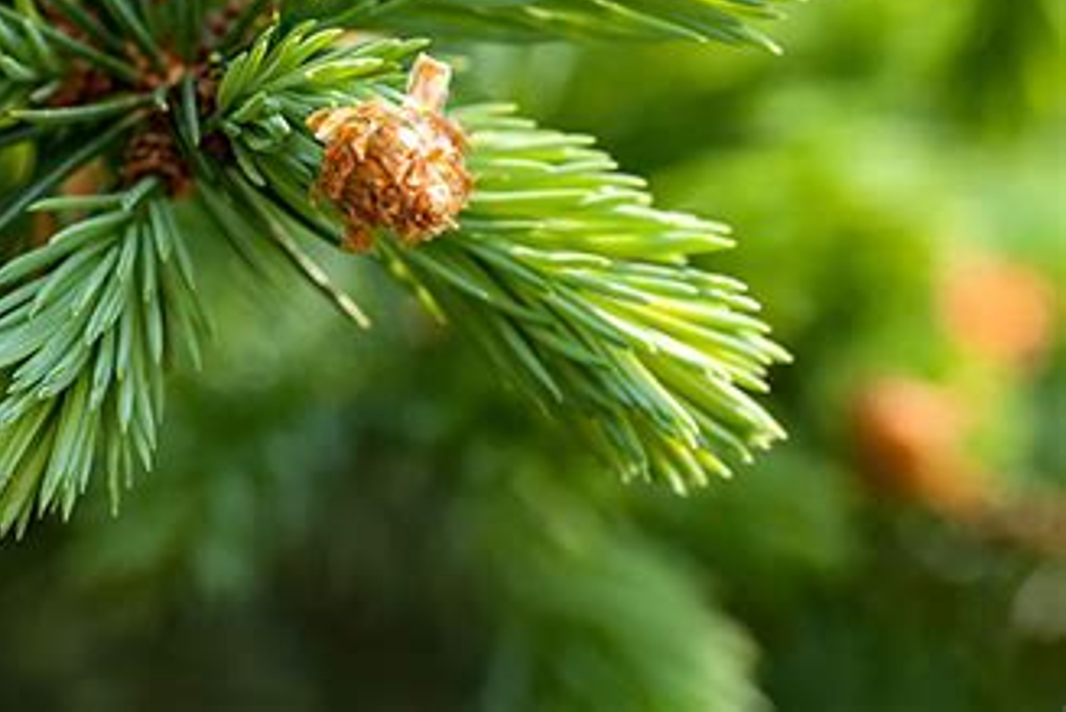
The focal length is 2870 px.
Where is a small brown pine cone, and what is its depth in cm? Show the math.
Location: (394, 164)
Edges: (362, 248), (433, 60)
Size in the image = sqrt((433 - 362)**2 + (248 - 60)**2) = 201 px
Physical size ~ 1.7 cm
Distance = focal length * physical size / size in the image = 2870 * 1.7 / 201 = 24.3 cm
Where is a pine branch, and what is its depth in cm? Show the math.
Location: (547, 268)
Edges: (242, 60), (775, 437)
Size in the image = sqrt((775 - 242)**2 + (437 - 60)**2) = 653 px
Physical size ~ 5.9 cm
Distance = focal length * physical size / size in the image = 2870 * 5.9 / 653 = 25.9 cm
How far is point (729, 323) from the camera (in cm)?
25.8
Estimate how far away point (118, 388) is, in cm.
24.5
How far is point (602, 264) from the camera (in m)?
0.257
